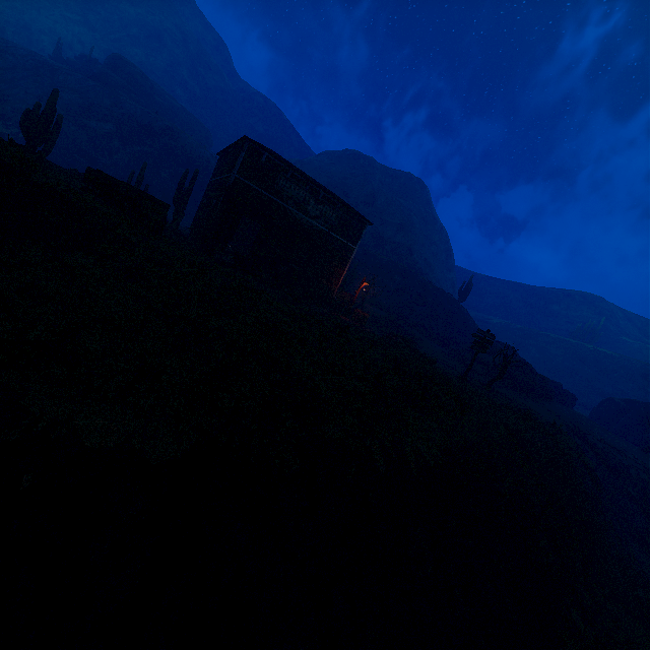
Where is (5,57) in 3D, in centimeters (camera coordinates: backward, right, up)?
(-4022, -3953, 3312)

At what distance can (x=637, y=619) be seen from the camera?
11914 millimetres

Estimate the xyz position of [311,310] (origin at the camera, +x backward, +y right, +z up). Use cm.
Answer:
(-1712, -72, 78)

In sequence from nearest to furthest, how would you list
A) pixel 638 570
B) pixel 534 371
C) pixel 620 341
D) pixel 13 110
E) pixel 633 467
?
pixel 638 570 → pixel 633 467 → pixel 534 371 → pixel 13 110 → pixel 620 341

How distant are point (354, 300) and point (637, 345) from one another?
7815 cm

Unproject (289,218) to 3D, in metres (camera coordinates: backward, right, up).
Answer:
(-21.48, -2.32, 7.02)

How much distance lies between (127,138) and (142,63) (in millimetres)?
43821

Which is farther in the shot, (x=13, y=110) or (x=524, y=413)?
(x=13, y=110)

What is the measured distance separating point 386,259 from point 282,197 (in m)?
24.2

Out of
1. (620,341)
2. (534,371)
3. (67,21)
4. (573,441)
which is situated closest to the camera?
(573,441)

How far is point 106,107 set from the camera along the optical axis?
41125 mm

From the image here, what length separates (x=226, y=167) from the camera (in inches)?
840

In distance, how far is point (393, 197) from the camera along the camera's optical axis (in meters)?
58.5

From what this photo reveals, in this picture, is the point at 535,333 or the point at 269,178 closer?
the point at 269,178

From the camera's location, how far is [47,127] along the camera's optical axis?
19.1m

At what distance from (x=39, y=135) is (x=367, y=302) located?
30.8 m

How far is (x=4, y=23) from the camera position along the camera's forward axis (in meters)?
55.7

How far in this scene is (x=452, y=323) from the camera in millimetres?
40094

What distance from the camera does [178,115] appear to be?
5441 centimetres

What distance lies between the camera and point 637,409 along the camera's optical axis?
34.5m

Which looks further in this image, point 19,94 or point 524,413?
point 19,94

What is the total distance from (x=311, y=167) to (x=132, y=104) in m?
29.6

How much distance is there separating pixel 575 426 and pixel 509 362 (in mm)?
11544
